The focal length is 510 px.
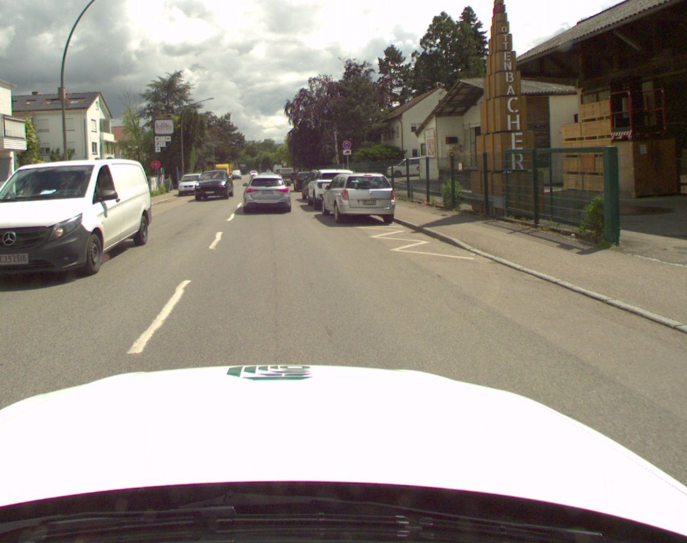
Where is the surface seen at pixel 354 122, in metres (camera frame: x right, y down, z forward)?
(1.18, -17.77, 61.03)

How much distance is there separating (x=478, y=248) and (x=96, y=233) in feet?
22.5

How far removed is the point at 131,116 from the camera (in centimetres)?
5749

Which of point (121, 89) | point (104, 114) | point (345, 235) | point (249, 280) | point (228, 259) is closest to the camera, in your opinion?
point (249, 280)

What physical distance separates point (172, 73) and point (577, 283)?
59.2 meters

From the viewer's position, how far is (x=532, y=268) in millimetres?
8402

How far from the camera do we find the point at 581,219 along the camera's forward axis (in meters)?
10.9

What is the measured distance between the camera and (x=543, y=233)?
11.3 metres

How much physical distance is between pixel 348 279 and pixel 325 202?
10.1 meters

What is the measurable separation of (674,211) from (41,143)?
2372 inches

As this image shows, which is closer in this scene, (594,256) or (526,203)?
(594,256)

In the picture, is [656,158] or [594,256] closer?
[594,256]

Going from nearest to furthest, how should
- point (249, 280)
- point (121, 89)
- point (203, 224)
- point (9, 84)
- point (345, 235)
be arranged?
point (249, 280) < point (345, 235) < point (203, 224) < point (9, 84) < point (121, 89)

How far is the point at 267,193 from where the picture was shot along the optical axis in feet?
58.8

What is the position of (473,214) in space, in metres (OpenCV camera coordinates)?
(3.55, -1.67, 15.15)

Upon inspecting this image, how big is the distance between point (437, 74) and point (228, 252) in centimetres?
6966

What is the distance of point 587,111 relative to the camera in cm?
2188

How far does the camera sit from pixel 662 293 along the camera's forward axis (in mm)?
6735

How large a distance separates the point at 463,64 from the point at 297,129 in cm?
2405

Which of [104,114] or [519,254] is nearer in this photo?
[519,254]

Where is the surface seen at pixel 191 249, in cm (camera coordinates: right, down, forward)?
(-307, -40, 997)

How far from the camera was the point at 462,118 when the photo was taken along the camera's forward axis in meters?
39.5

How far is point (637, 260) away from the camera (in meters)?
8.54
